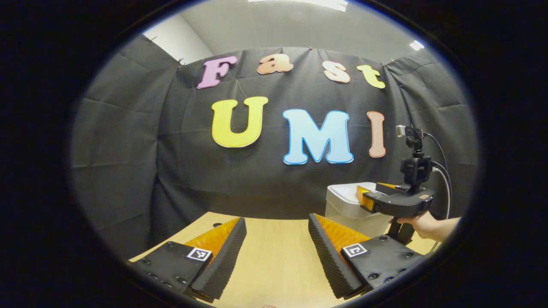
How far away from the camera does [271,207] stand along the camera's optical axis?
2.451 ft

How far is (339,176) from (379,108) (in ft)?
2.132

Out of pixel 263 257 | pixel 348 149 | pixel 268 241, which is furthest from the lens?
pixel 348 149

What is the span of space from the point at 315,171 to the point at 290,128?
30.5 cm

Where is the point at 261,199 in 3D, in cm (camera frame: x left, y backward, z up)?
(7.0, -75.2, -27.3)

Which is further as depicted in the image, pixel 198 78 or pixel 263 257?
pixel 198 78

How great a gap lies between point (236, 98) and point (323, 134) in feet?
1.949

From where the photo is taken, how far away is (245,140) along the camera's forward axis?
2.503ft

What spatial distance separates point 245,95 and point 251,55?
1.539ft

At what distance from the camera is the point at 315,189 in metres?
0.725

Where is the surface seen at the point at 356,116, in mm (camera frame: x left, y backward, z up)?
(-525, -712, 299)

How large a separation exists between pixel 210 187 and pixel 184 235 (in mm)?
386

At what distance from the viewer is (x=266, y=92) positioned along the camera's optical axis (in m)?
0.763

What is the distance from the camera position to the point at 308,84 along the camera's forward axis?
740 mm

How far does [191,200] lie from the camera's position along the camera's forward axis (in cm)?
79.5

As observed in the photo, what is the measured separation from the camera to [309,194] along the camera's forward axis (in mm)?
728

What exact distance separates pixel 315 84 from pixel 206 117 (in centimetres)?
75.0

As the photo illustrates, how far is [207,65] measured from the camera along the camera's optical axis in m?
0.811

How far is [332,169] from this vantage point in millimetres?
717

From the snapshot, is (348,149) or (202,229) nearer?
(202,229)

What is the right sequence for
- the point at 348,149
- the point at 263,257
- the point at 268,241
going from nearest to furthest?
the point at 263,257
the point at 268,241
the point at 348,149

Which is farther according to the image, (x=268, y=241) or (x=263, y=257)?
(x=268, y=241)

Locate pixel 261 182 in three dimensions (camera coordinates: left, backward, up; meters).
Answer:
(0.066, -0.752, -0.154)
